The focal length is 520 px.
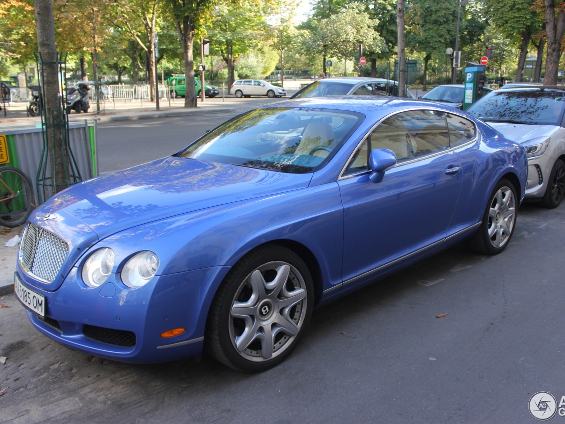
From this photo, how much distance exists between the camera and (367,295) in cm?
434

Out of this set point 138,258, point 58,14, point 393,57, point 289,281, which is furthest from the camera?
point 393,57

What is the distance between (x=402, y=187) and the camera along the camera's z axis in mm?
3885

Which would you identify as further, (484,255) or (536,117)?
(536,117)

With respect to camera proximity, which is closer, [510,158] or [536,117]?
[510,158]

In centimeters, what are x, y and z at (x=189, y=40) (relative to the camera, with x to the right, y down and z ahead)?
(-445, -823, 2501)

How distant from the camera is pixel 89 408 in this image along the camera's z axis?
9.22ft

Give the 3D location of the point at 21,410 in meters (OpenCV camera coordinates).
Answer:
(-1.40, 1.06, 2.80)

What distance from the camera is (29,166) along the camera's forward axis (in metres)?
6.43

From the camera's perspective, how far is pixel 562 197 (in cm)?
731

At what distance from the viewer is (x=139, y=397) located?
2.92 metres

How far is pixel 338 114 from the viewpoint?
403 centimetres

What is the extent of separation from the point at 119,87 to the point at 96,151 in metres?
29.6

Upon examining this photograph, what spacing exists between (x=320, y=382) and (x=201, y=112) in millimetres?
23929

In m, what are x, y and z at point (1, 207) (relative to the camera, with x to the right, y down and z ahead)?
(-3.25, -0.05, 6.06)

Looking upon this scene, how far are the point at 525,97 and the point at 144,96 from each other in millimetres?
31684

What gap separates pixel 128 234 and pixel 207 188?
26.8 inches

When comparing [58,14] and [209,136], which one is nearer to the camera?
[209,136]

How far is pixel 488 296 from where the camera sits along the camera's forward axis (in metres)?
4.29

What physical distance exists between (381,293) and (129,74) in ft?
234

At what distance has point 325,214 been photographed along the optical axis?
10.9 ft

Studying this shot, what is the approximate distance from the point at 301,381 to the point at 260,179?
1293 millimetres

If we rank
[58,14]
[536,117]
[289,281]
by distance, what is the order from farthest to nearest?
[58,14]
[536,117]
[289,281]
